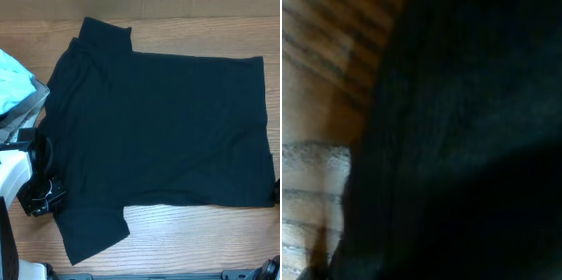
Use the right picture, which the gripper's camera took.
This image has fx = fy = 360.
How far does the camera sit from the shirt fabric at <510, 156>, in cm?
roughly 7.4 centimeters

I need to know which of the point at <389, 97> and the point at <527, 240> is farther from the camera.
the point at <527, 240>

Looking at this photo, what's the depth of the point at <327, 50>, in cm?
roughly 5.7 centimeters

Say the depth of the point at <531, 89>. I need it in cm.
roughly 6.5 centimeters

What depth would a depth sensor at the camera report for the point at <392, 168>, in cm?
roughly 7.2 centimeters

Guess how far the point at <430, 125> is from the lens. I need it in cm.
roughly 6.7 centimeters

The point at <325, 103> is how far from the camera, in cm?
roughly 6.2 centimeters

